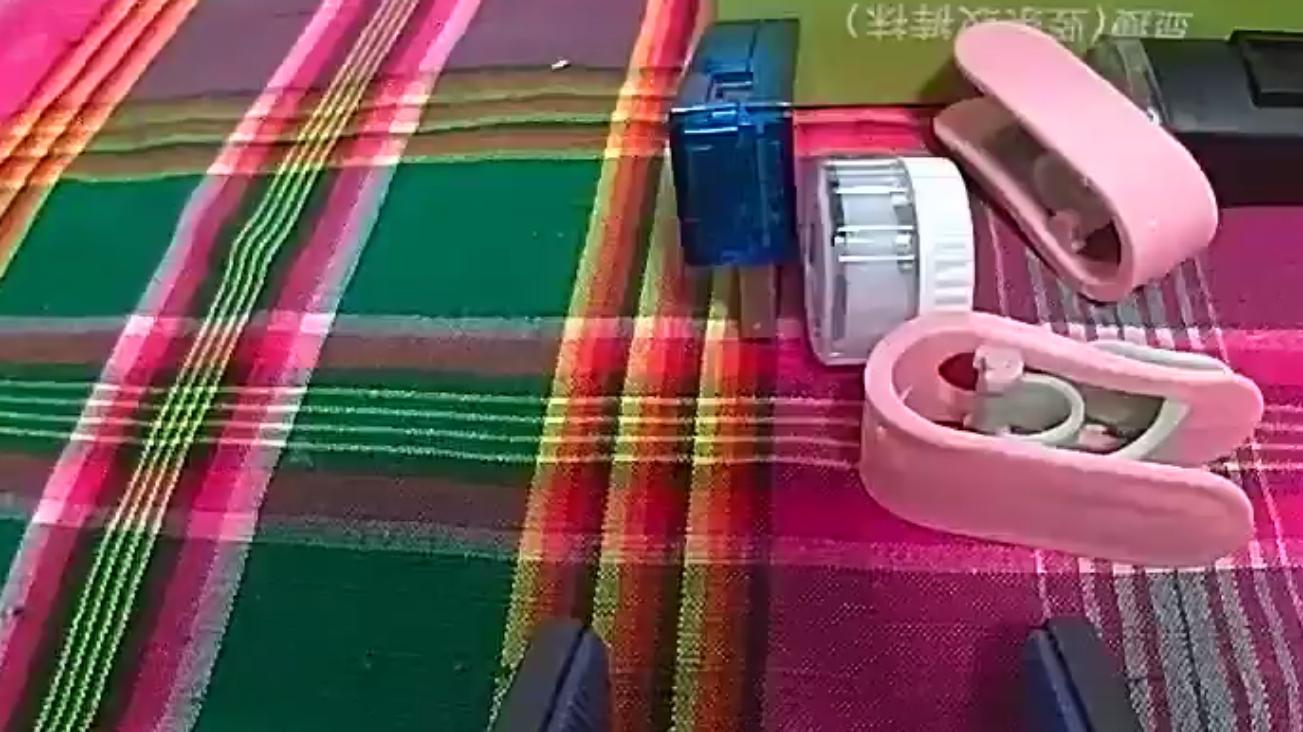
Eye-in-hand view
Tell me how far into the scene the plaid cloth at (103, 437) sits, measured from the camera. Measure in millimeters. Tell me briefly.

Seen from the camera, the plaid cloth at (103, 437) lies at a depth of 151 millimeters.

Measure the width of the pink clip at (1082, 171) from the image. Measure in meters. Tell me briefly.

To fit around the pink clip at (1082, 171), the fingers should spread 0.026 meters.

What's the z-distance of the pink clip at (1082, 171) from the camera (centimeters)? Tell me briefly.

The distance from the camera to the pink clip at (1082, 171) is 15.7 centimeters.

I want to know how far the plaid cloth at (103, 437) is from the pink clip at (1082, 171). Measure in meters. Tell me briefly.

Going straight from the plaid cloth at (103, 437) to the pink clip at (1082, 171) covers 0.147 meters.

